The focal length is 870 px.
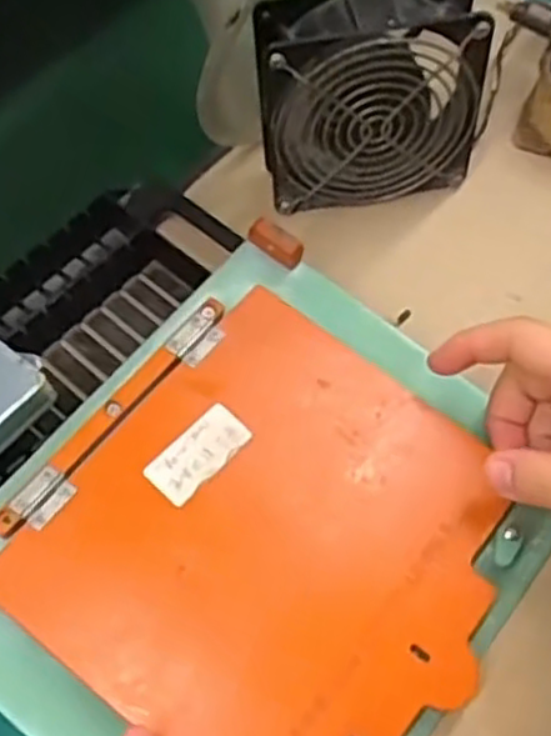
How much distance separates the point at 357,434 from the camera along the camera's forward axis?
0.42 metres

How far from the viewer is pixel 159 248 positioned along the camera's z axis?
49.7 cm

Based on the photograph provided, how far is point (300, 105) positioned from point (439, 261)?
11.7 centimetres

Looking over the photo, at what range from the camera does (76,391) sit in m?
0.47

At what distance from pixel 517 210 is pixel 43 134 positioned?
0.32m

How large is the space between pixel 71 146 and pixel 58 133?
0.01 metres

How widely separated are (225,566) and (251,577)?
0.01 m

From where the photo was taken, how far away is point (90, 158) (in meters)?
0.58

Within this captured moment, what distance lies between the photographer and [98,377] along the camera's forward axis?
480 mm

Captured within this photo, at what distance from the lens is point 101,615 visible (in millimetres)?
375

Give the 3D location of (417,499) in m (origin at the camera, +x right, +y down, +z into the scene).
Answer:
(0.067, 0.062, 0.406)

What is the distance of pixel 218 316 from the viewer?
442 millimetres

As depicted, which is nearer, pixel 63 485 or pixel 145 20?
pixel 63 485

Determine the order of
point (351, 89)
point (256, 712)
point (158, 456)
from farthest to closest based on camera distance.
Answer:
point (351, 89)
point (158, 456)
point (256, 712)

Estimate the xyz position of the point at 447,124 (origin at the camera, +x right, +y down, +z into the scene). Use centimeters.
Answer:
(9.7, -13.6, 49.1)

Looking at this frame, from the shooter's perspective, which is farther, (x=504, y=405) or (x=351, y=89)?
(x=351, y=89)

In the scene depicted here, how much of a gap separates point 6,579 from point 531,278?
32.2cm

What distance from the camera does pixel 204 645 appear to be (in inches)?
14.61

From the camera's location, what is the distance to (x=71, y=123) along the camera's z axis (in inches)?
23.02

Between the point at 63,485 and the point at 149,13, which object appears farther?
the point at 149,13

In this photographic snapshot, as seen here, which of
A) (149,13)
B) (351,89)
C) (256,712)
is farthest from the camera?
(149,13)

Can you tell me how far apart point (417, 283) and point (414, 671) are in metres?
0.22

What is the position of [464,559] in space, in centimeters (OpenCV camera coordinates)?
(8.6, 8.8, 39.5)
